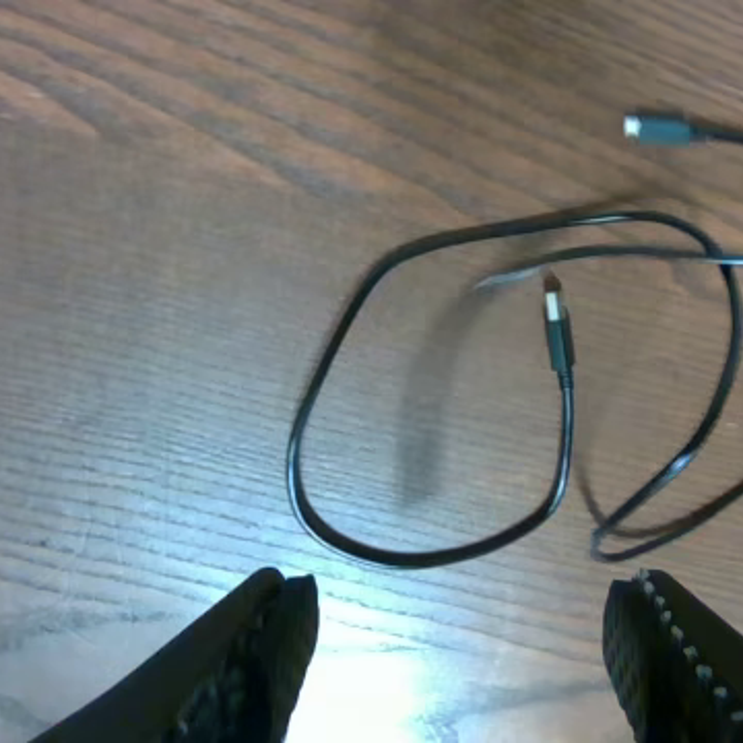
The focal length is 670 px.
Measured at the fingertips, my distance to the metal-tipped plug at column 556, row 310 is 20.9 centimetres.
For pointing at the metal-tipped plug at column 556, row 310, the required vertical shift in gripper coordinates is down.
